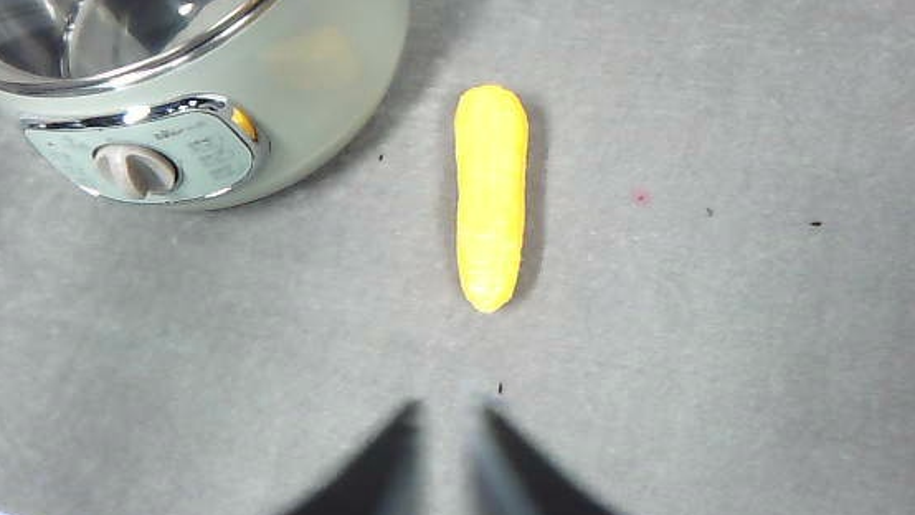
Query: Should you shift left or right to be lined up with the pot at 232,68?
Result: Left
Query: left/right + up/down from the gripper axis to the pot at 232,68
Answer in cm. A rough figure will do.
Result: 11 cm to the left / 3 cm up
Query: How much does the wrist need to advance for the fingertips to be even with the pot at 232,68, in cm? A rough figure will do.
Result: 26 cm
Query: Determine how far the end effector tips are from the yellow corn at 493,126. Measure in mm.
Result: 306 mm
